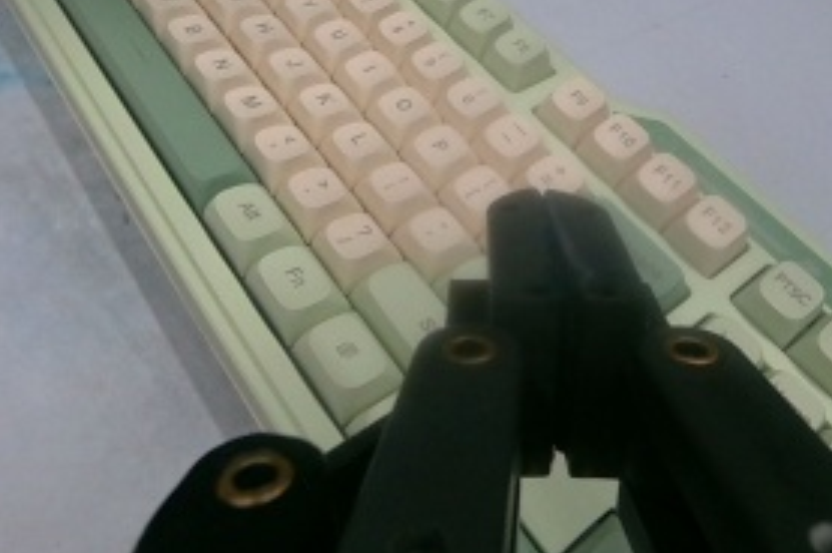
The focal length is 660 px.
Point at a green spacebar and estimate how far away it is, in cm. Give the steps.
Pixel: (199, 157)
Opposite edges: (120, 94), (169, 59)
Apparent span = √((169 − 120)² + (94 − 59)²) = 60 px
Physical span ≈ 1.7 cm
Distance = focal length × physical span ÷ apparent span = 660 × 1.7 ÷ 60 = 18.7 cm
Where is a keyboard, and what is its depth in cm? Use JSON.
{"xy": [313, 91], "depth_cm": 19.5}
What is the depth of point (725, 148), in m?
0.262
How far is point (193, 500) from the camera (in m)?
0.057
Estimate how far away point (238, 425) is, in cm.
16.2
